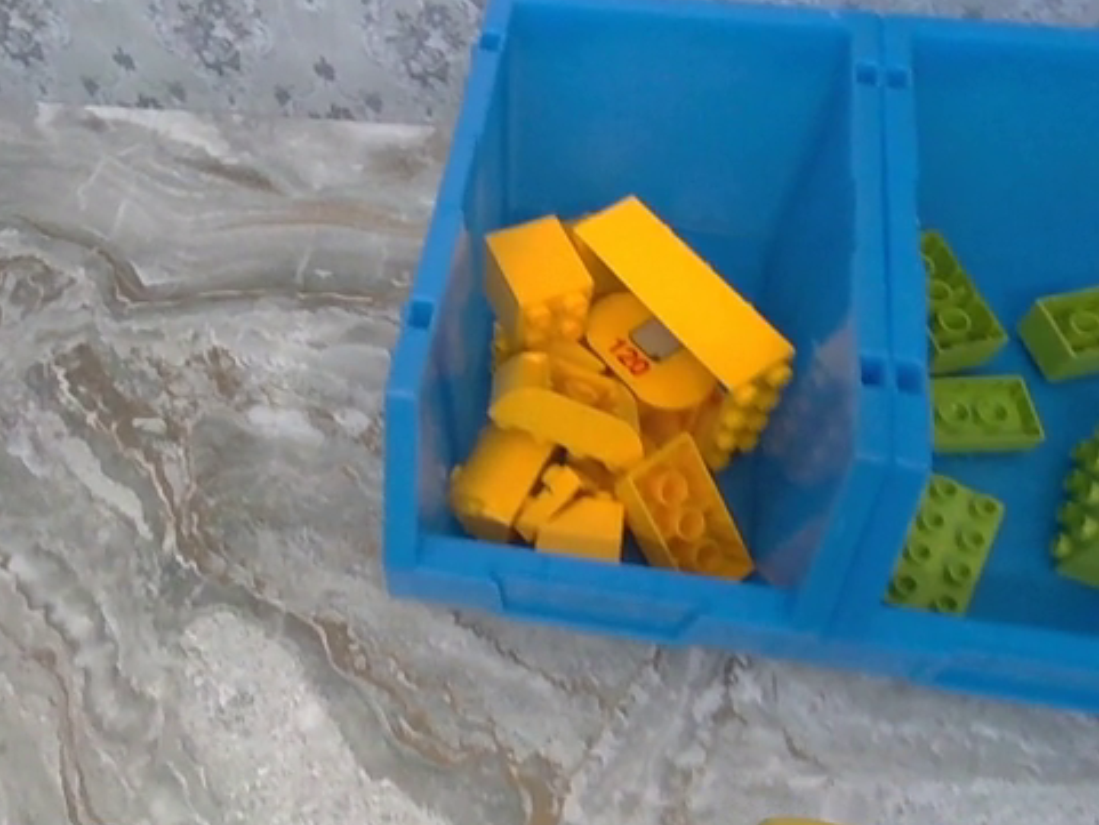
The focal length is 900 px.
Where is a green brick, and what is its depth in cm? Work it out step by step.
Position in the image: (1079, 334)
Edges: (1059, 295), (1097, 370)
Apparent span = sqrt((1097 - 1059)**2 + (370 - 295)**2) = 84 px
True span ~ 3.7 cm
Depth = focal length * true span / apparent span = 900 * 3.7 / 84 = 39.6 cm
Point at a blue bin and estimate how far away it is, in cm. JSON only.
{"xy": [793, 135], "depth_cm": 37.7}
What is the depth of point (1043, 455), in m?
0.378
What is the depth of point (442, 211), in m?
0.309
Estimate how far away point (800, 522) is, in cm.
30.4
